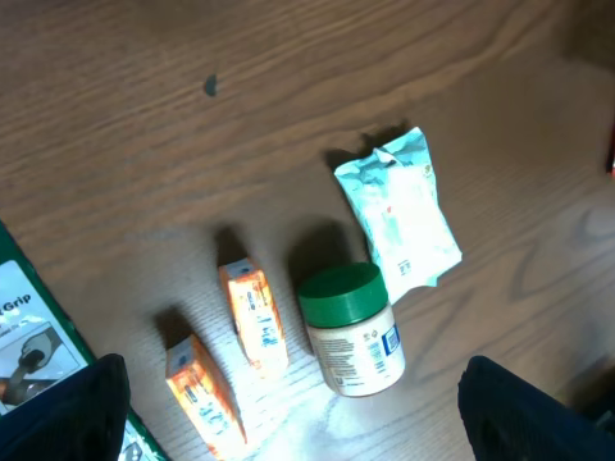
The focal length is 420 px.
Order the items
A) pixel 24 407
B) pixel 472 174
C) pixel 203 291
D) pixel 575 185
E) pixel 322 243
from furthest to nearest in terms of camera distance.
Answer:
pixel 575 185 > pixel 472 174 > pixel 322 243 > pixel 203 291 > pixel 24 407

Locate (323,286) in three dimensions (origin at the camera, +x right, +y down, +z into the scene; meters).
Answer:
(0.012, 0.041, 0.312)

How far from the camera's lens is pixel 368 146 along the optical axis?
1.152 ft

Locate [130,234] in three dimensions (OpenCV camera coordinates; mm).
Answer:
(-129, 3, 298)

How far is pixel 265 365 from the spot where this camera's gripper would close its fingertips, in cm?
20.3

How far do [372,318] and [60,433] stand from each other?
0.244 metres

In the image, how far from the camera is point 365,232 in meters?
0.341

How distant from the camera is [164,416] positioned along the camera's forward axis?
321mm

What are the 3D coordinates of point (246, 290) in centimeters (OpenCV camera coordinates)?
(-4.1, 4.0, 27.7)

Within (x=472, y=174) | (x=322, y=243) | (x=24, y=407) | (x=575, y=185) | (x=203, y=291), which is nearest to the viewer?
(x=24, y=407)

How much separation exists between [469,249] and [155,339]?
0.289m

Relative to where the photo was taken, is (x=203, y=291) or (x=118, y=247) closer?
(x=118, y=247)

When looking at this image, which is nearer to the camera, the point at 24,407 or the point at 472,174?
the point at 24,407

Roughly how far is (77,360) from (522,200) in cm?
41.0

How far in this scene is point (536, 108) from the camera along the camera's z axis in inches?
15.91

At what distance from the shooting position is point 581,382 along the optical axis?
47.0 cm

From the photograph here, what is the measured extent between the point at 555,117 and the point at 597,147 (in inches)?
2.59

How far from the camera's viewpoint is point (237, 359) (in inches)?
13.19

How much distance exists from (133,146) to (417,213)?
224 mm

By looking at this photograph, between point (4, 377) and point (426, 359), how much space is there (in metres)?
0.340

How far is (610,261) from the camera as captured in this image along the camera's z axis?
0.462 m

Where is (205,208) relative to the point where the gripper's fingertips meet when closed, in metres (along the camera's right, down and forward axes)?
(-0.073, -0.051, 0.218)

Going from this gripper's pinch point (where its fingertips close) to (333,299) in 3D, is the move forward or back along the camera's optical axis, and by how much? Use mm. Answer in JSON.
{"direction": "forward", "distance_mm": 194}

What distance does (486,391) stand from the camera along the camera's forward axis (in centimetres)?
8.5

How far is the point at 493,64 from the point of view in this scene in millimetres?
383

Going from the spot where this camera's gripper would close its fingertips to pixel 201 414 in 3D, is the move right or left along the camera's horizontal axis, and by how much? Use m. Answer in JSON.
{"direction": "left", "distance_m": 0.067}

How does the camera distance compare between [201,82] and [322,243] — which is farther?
[322,243]
